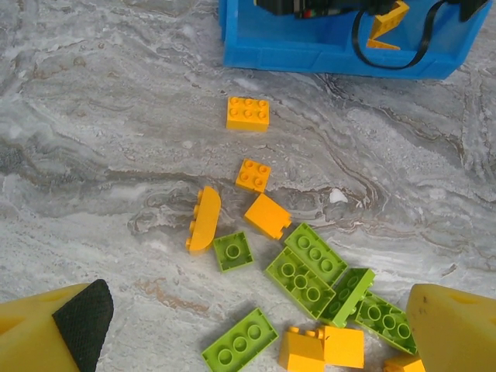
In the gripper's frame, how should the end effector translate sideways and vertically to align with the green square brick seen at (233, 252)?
0.021 metres to the left; 0.111 metres down
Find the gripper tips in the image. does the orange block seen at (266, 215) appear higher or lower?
higher
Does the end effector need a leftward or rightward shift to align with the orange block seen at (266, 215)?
right
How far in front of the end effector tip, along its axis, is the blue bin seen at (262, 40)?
0.311 metres
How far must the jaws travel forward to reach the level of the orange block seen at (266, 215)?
0.199 metres
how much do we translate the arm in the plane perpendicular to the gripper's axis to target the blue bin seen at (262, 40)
0.007 metres to the right; 0.073 metres up
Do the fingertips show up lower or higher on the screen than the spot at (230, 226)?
lower
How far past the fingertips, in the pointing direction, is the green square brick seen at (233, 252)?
0.168 metres
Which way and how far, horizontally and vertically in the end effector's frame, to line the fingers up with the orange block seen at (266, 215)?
0.011 metres to the right; 0.088 metres down
